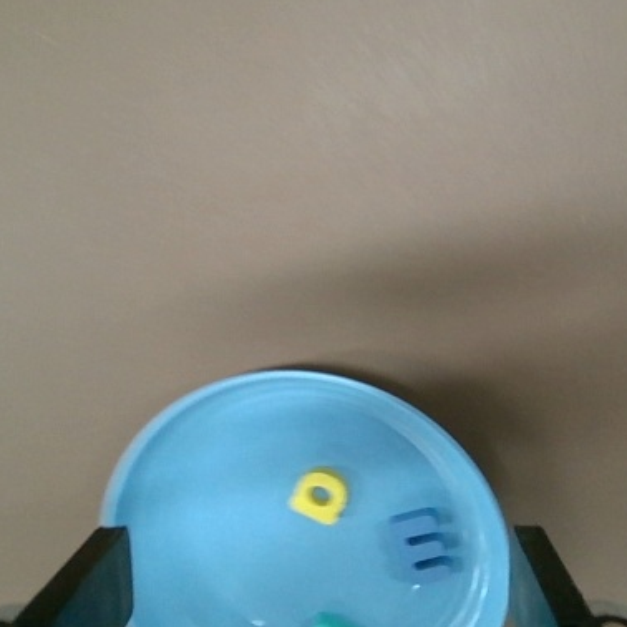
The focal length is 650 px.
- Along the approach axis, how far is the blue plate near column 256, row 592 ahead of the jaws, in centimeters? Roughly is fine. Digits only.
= 16
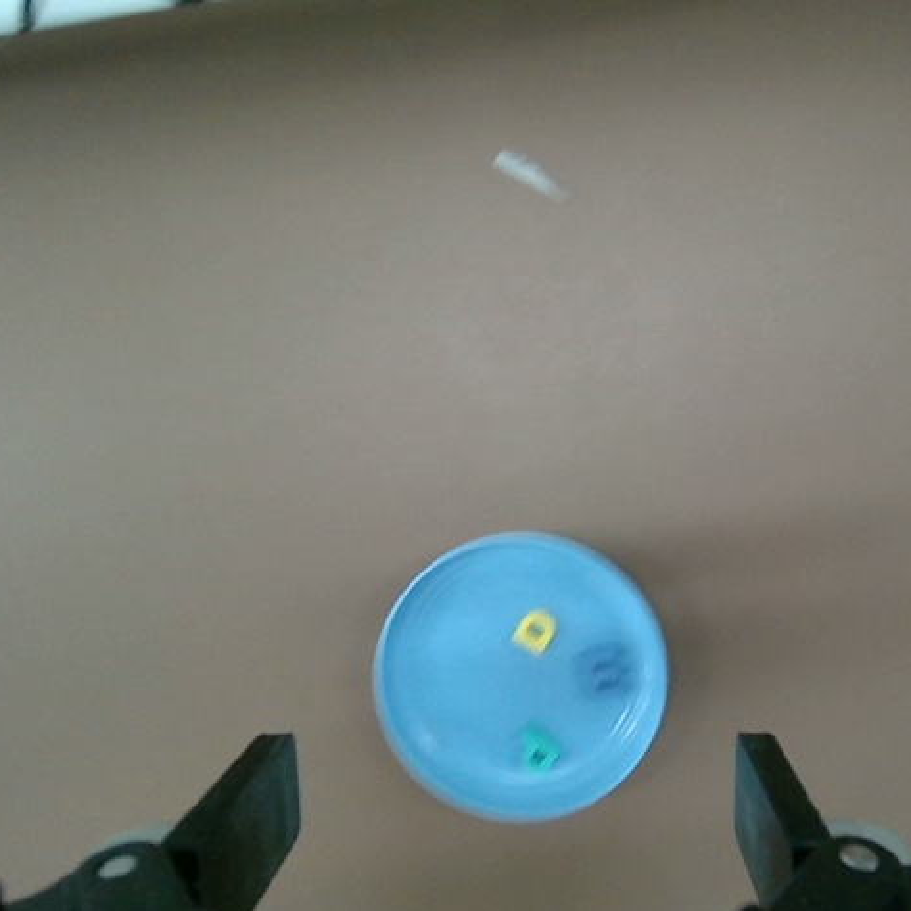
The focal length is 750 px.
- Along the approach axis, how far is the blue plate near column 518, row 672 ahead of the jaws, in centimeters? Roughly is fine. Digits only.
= 35
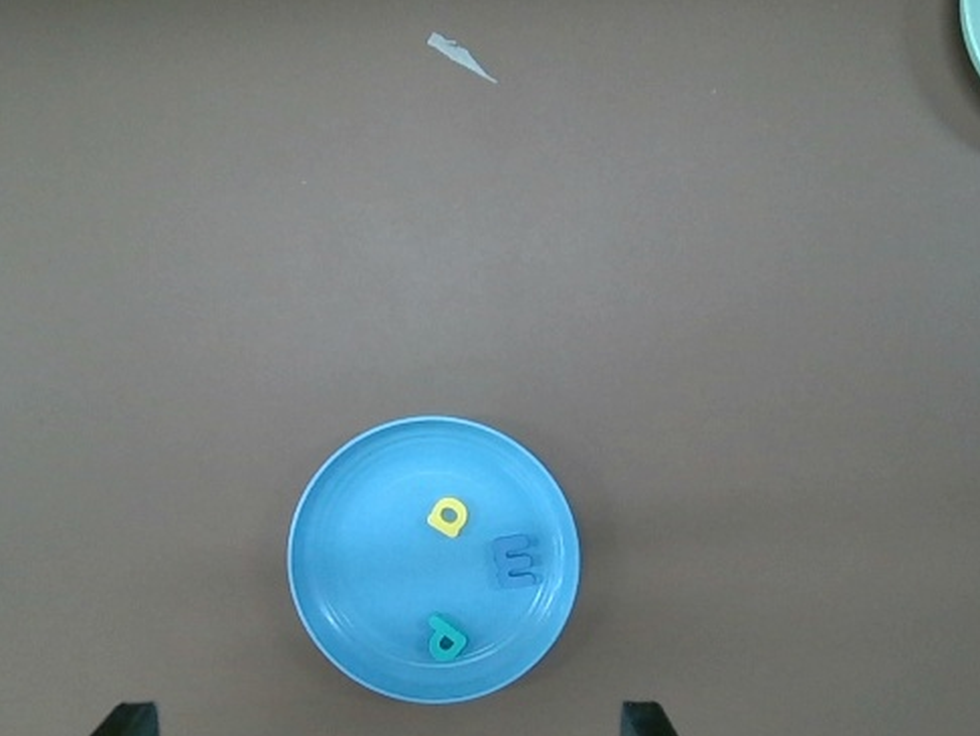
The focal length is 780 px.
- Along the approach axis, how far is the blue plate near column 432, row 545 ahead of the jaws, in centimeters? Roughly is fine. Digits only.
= 38
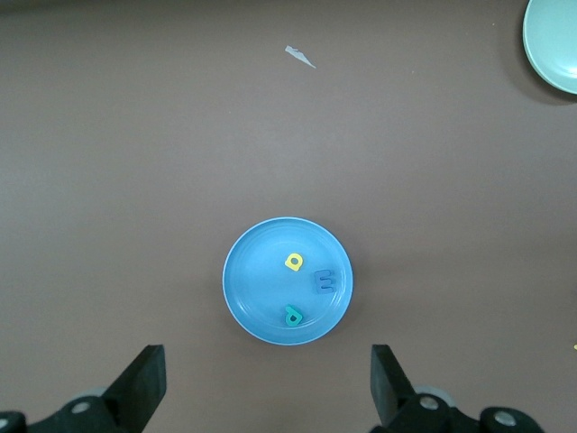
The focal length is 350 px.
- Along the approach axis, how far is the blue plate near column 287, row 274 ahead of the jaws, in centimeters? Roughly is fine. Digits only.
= 38
